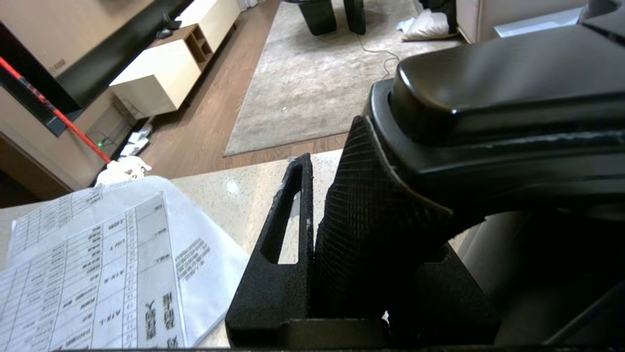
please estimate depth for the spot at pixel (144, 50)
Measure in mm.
around 2580 millimeters

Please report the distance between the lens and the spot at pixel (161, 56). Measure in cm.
around 227.1 centimeters

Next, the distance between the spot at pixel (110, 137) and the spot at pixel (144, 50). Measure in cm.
around 87.5 centimeters

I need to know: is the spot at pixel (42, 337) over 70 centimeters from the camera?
nope

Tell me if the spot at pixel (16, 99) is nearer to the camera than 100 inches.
yep

